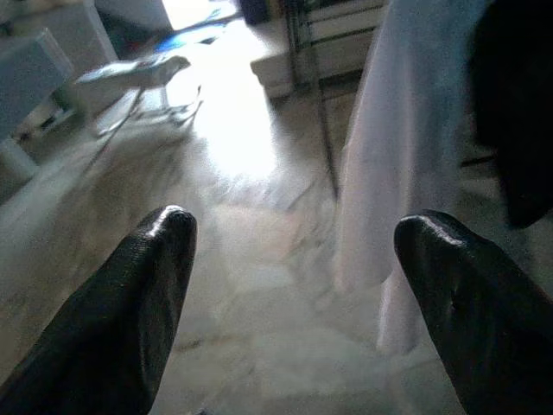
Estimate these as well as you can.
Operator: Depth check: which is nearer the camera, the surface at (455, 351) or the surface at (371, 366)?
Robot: surface at (455, 351)
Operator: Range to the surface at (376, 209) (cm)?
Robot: 43.6
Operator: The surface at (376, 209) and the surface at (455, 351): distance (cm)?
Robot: 37.4
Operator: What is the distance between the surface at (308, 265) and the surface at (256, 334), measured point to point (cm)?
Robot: 21.9
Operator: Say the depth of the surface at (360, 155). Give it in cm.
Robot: 40.1
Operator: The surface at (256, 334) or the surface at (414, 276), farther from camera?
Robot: surface at (256, 334)
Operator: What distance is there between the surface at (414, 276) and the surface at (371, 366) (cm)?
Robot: 76.5
